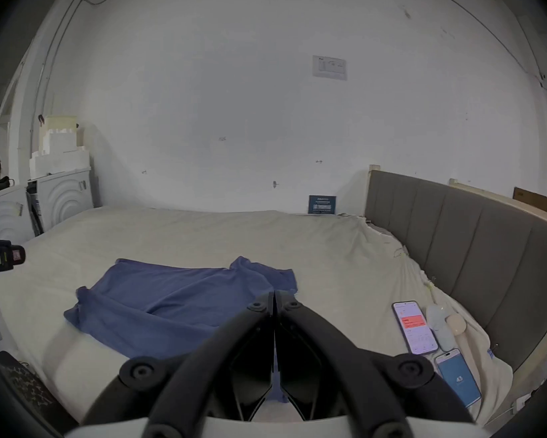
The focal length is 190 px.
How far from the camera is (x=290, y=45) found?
0.87m

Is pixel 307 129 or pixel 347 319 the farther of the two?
pixel 307 129

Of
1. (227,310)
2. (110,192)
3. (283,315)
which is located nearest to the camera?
(283,315)

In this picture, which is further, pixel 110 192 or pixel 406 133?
pixel 110 192

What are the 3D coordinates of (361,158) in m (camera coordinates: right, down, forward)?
(0.560, -0.384, 1.085)

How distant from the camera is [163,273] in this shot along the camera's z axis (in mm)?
514

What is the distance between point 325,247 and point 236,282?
1.230 ft

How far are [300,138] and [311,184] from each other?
0.959ft

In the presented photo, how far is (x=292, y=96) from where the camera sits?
0.99m

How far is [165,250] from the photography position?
25.46 inches

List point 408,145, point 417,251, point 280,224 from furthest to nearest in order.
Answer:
1. point 408,145
2. point 280,224
3. point 417,251

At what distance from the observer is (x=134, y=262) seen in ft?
1.75

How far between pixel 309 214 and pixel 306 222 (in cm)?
13.8

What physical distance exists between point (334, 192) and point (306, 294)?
84.3cm

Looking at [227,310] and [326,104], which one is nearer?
[227,310]

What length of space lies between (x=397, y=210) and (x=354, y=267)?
36.0cm

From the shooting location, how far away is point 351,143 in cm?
106.1

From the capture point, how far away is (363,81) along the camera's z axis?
3.013 feet

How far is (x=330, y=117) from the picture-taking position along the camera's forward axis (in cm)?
102.0

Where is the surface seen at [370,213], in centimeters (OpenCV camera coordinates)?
(55.2, -2.8, 98.8)

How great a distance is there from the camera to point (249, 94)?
1.00m

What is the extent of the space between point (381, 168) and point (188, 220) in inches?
48.49

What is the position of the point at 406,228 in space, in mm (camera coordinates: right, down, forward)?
(524, 43, 628)
